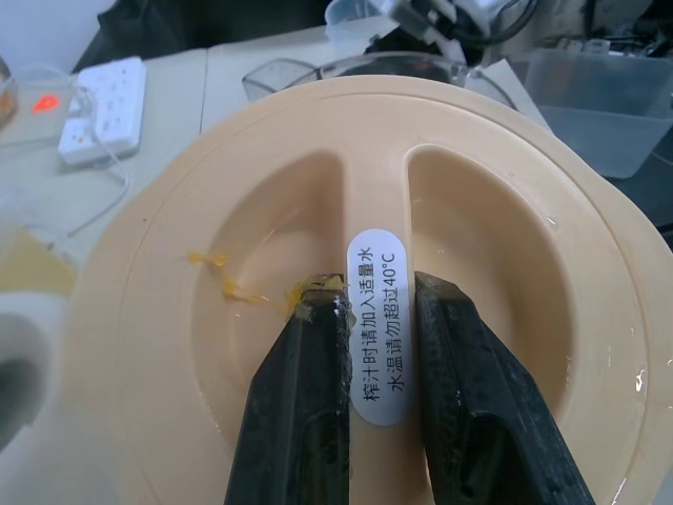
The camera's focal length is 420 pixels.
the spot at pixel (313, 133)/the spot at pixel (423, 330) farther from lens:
the spot at pixel (313, 133)
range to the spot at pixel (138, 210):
10.9 centimeters
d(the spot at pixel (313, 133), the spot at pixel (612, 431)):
10.1 centimeters
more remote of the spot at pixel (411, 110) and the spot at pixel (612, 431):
the spot at pixel (411, 110)
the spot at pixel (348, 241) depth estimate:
9.6 centimeters
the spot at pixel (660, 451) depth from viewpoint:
8.5 centimeters
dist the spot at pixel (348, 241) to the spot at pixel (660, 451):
8.0 centimeters
